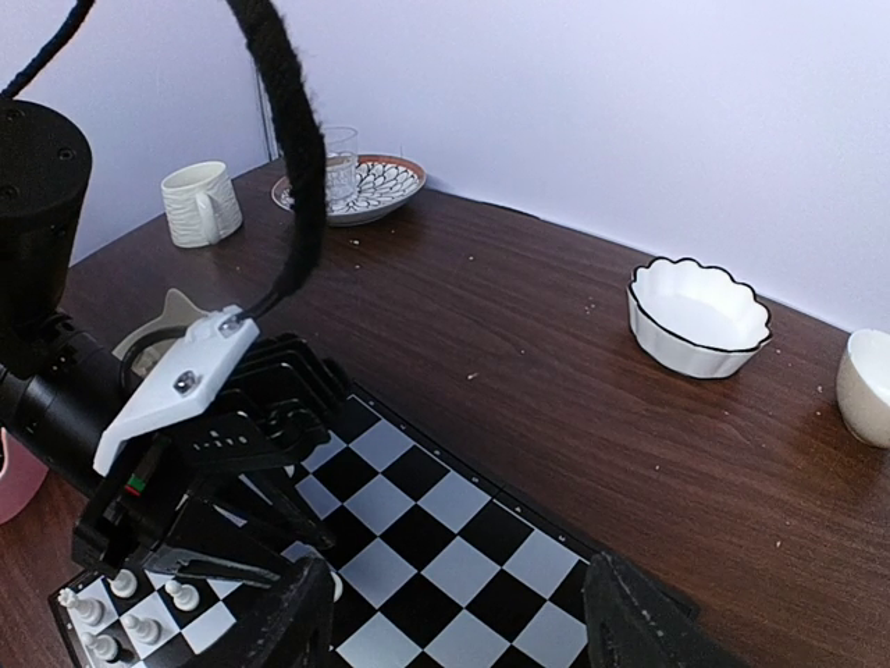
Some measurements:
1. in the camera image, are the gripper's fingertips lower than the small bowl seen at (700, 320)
Yes
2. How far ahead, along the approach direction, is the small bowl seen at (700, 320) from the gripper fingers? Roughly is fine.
321 millimeters
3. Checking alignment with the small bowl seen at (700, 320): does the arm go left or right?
Right
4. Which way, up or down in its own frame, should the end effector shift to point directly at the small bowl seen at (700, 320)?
Down
